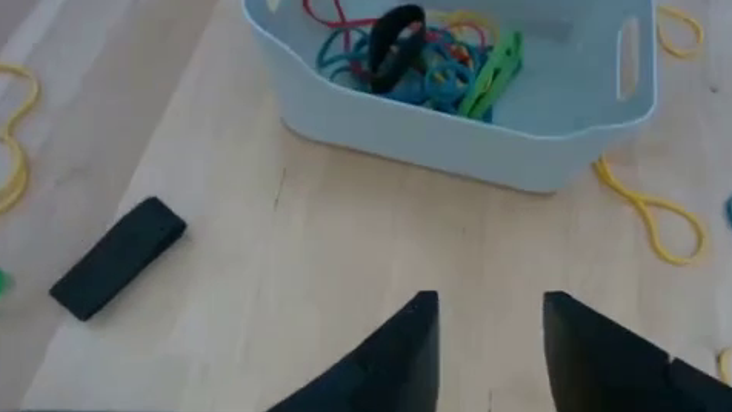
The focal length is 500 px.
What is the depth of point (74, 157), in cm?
25.1
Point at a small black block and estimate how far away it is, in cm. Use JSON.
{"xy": [120, 257], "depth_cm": 22.3}
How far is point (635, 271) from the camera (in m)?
0.28
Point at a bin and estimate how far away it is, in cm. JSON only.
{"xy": [457, 99], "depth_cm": 29.1}
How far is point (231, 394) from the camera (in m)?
0.22
